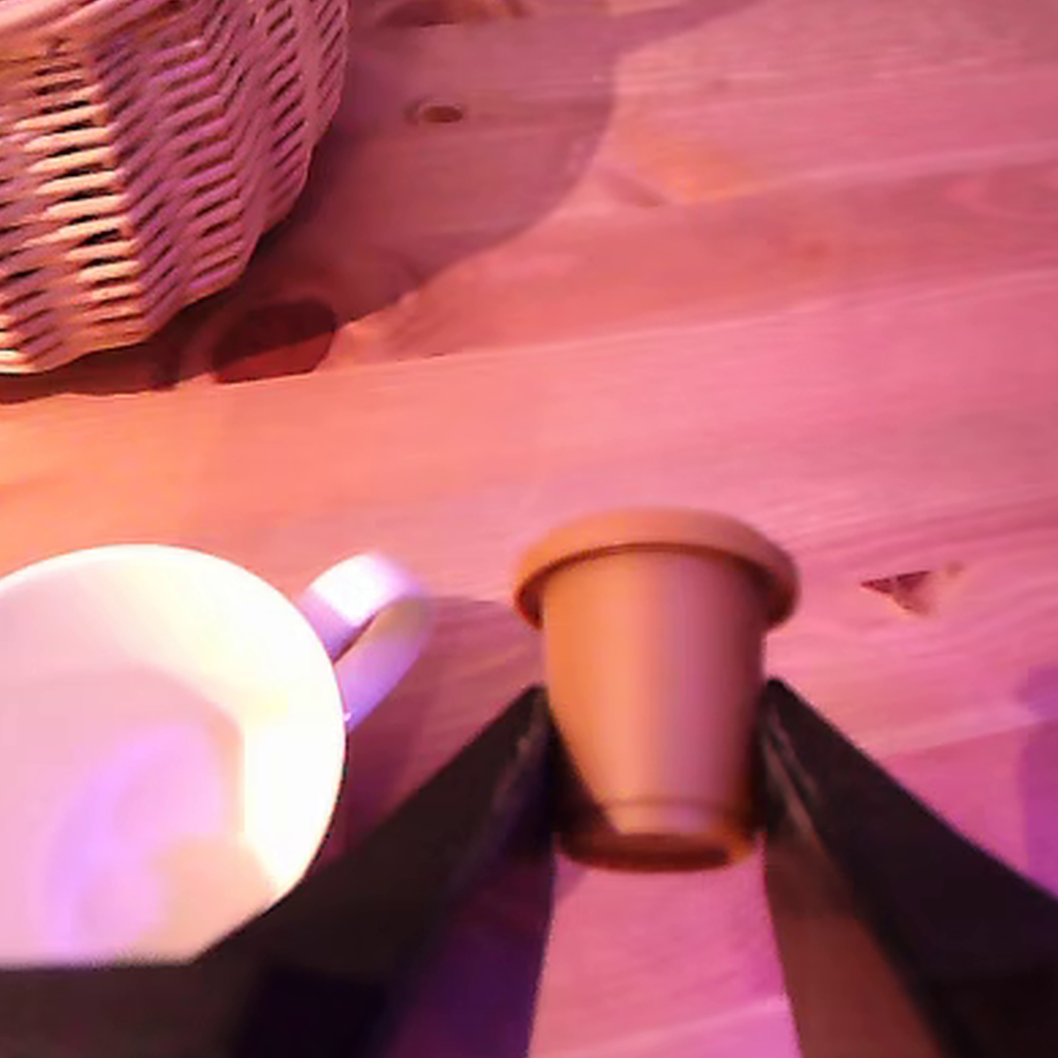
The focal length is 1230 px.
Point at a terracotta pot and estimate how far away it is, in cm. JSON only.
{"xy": [651, 670], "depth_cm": 11.6}
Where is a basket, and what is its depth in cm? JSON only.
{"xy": [25, 142], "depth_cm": 26.6}
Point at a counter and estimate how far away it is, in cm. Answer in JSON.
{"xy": [1029, 333], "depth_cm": 38.6}
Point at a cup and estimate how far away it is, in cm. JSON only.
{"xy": [104, 790], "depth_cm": 27.8}
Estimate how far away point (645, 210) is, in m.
0.401
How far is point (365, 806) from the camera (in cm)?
29.0
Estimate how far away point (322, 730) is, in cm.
22.1
